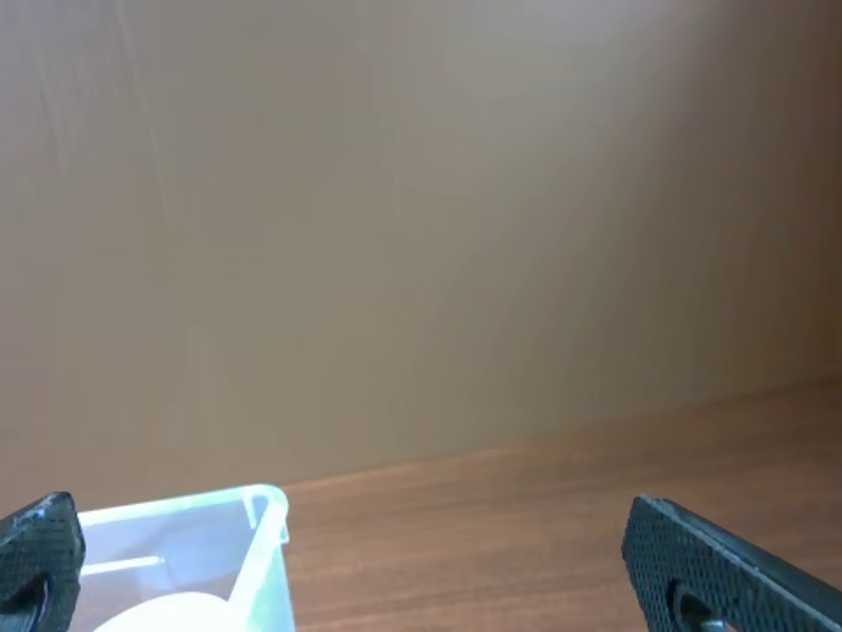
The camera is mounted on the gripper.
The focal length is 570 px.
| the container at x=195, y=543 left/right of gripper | left |
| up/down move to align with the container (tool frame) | down: 23.3 centimetres |
